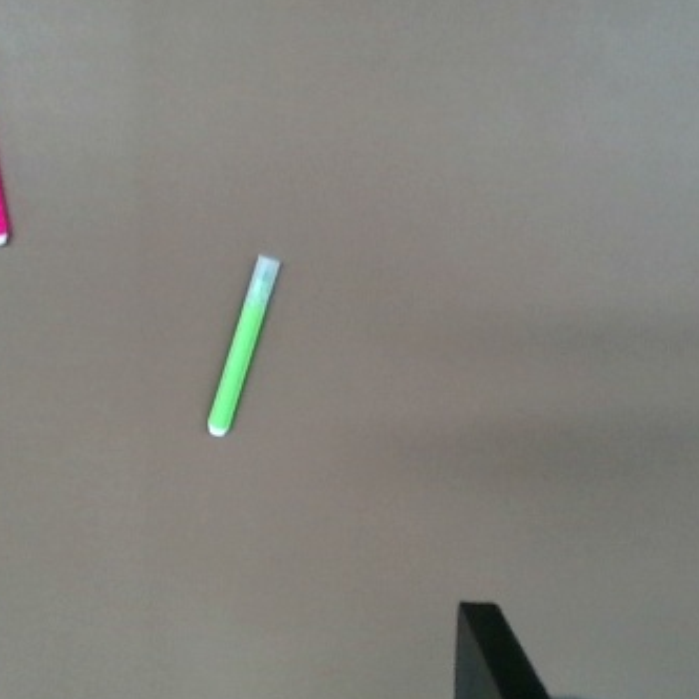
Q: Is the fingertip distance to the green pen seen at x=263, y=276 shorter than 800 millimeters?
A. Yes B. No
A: A. Yes
